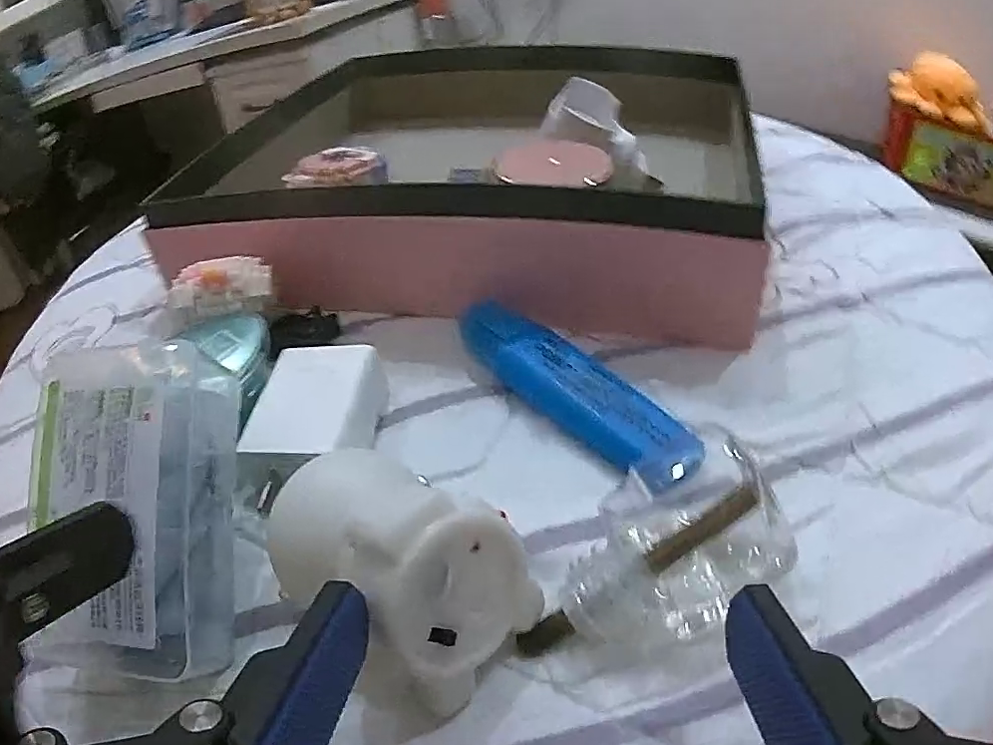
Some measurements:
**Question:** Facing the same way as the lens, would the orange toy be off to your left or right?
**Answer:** right

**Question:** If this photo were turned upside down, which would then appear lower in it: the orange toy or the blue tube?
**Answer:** the orange toy

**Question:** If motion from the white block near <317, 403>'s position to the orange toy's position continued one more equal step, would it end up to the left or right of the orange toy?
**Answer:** right

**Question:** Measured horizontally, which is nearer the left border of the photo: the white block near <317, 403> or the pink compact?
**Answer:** the white block

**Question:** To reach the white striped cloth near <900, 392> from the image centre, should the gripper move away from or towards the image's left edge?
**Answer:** away from

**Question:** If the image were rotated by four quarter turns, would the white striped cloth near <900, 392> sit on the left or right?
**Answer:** right

